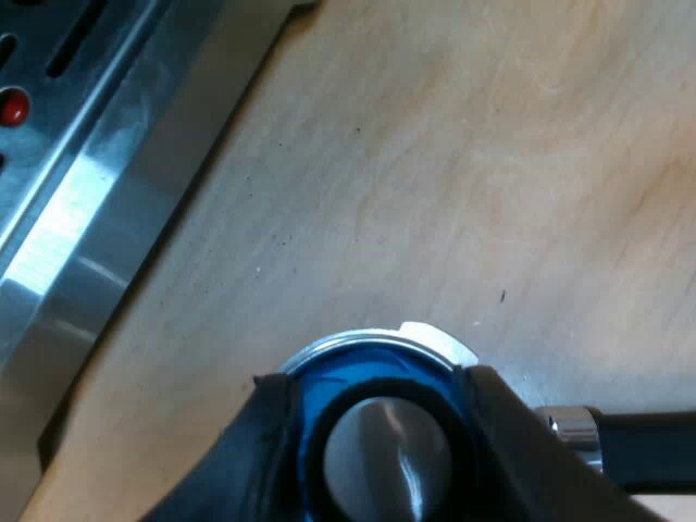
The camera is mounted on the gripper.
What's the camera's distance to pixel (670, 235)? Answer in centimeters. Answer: Approx. 21.8 centimeters.
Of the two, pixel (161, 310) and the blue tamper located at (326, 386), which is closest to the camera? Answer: The blue tamper located at (326, 386).
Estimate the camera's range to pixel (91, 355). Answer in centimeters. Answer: Approx. 21.6 centimeters.
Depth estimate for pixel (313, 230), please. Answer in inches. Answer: Approx. 8.8 inches.
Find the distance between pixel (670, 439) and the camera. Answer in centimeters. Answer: Approx. 17.5 centimeters.
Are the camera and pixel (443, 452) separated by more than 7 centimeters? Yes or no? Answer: Yes.
